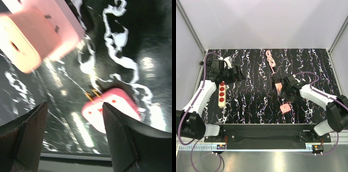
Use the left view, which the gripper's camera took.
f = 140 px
Question: sideways move needed to align with the pink strip @ (64, 16)?
Answer: Left 0.8 cm.

Question: How far ahead of your fingertips is the pink strip @ (64, 16), counting only the way the gripper faces?
Answer: 4.5 cm.

